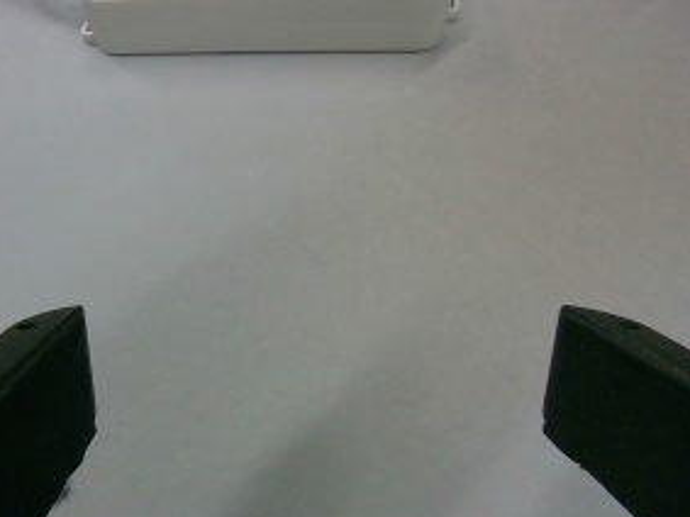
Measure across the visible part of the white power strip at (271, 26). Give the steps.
Actual size ≈ 16.7 cm
Edge pixels: (84, 26), (444, 26)
Size in pixels = 444 - 84 = 360 px
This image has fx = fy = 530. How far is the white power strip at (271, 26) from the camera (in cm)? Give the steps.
Distance = focal length · actual size / size in pixels = 530 · 16.7 / 360 = 24.6 cm
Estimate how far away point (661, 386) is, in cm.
6.8
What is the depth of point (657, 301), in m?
0.173
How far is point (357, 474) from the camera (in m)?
0.151
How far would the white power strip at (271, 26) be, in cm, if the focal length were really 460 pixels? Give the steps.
Distance = focal length · actual size / size in pixels = 460 · 16.7 / 360 = 21.3 cm
